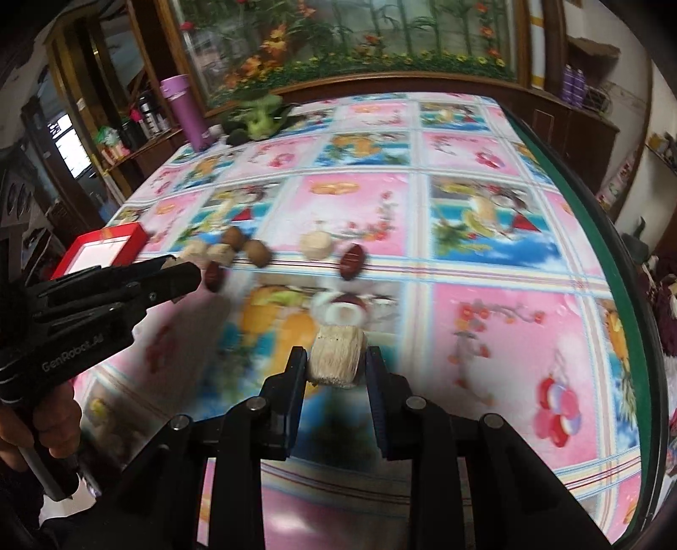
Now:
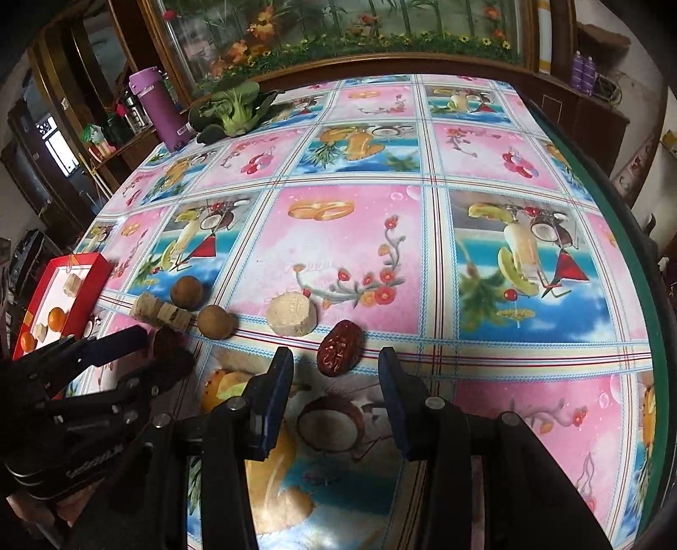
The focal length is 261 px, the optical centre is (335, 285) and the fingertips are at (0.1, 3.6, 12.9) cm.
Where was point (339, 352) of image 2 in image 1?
[353, 259]
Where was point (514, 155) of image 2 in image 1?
[486, 153]
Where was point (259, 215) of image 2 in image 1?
[287, 193]
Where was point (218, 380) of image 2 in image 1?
[259, 293]
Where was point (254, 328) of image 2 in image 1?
[287, 258]
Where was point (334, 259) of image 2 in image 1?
[345, 216]
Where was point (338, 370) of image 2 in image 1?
[352, 272]
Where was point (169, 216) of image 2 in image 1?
[206, 197]
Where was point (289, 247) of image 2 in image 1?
[312, 211]
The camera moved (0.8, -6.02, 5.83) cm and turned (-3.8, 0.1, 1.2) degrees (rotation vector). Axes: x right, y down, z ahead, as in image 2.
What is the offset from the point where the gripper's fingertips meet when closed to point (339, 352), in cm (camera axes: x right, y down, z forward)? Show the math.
In image 1: (353, 259)
Lens distortion: small
Without the rotation = (353, 259) rotated by (3.8, -0.1, -1.2) degrees = (352, 241)
Disparity in y = 241 − 352 = -111 px
Pixels from centre = 241 − 285 = -44 px
Depth = (focal length × move down − pixels from centre × move ahead) ÷ disparity = (261 × (-6.02) − (-44) × 5.83) ÷ (-111) = (-1571.22 − (-256.52)) ÷ (-111) = -1314.7 ÷ (-111) = 11.8 cm
Right of the camera = (x − centre x) × depth ÷ focal length = (339 − 335) × 11.8 ÷ 261 = 0.2 cm
Down from the camera = (y − centre y) × depth ÷ focal length = (352 − 285) × 11.8 ÷ 261 = 3.0 cm
Offset = (right, down, depth) − fingertips = (0.2, 3.0, 11.8) − (0.1, 3.6, 12.9) = (0.1, -0.6, -1.1) cm
Between the fingers? yes
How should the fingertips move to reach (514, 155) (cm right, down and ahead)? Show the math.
In image 1: (486, 153)
Lens distortion: too large to triangulate
Depth by eye ≈ 19.9 cm
Right of the camera ≈ 18.7 cm
Down from the camera ≈ -13.5 cm
Offset = (right, down, depth) − fingertips = (18.7, -13.5, 19.9) − (0.1, 3.6, 12.9) = (18.6, -17.1, 7.0) cm
Between the fingers? no
